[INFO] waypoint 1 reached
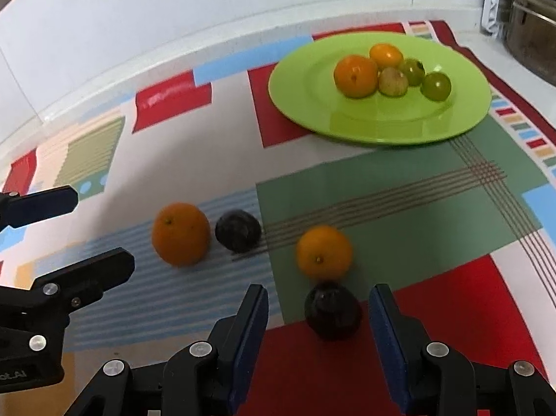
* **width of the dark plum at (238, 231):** 29 millimetres
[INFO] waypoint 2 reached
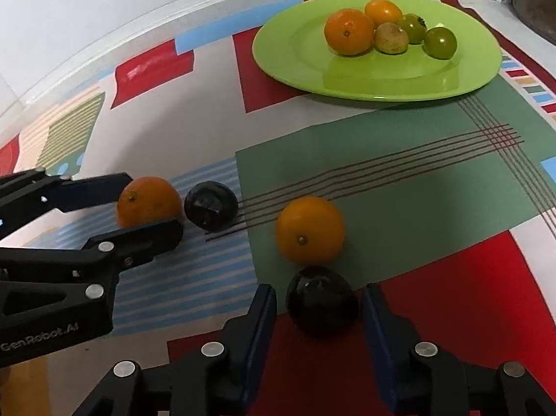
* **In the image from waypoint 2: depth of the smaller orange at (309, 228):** 120 millimetres
